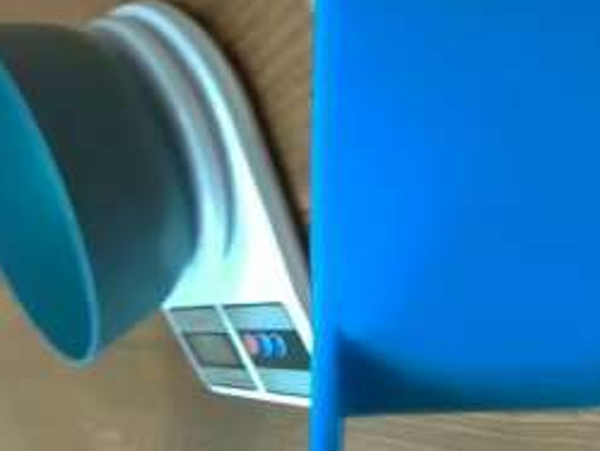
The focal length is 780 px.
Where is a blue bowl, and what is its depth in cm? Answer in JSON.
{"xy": [66, 153], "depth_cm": 30.2}
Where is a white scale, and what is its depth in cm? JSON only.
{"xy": [237, 307], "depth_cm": 40.9}
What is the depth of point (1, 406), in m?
1.049
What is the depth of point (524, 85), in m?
0.081
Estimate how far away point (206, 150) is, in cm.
34.5
